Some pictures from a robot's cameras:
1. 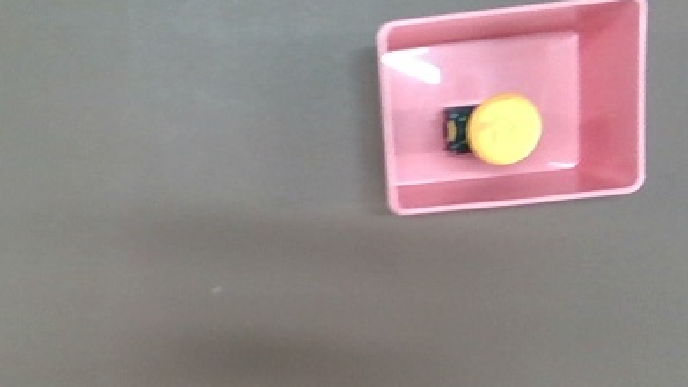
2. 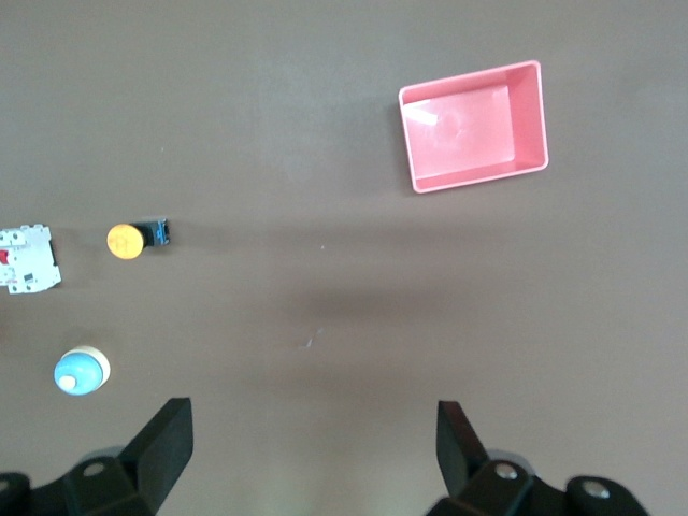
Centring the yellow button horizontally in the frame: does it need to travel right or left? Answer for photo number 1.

left

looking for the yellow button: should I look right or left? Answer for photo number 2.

left

